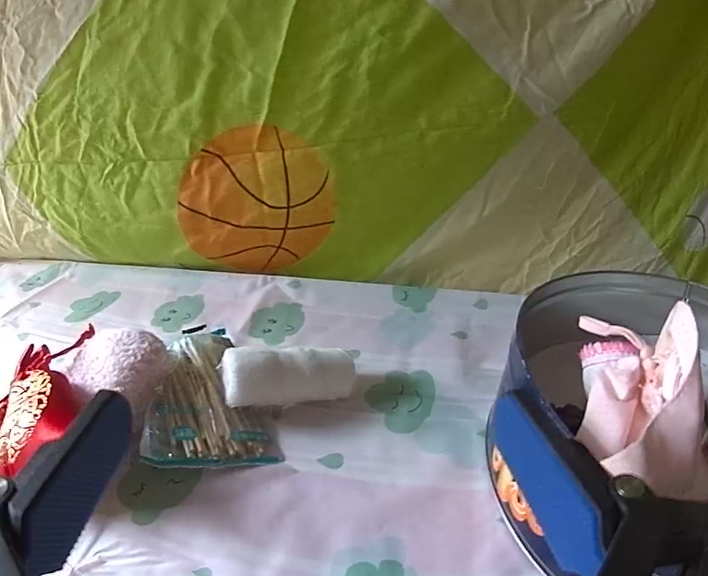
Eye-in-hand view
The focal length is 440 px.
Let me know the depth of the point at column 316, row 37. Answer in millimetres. Roughly 298 mm
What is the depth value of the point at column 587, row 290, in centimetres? Roughly 29.6 cm
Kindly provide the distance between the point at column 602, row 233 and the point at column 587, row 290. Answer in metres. Roughly 0.120 m
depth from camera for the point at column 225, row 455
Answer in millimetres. Roughly 215 mm
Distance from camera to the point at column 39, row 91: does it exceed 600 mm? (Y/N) N
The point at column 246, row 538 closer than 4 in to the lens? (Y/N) N
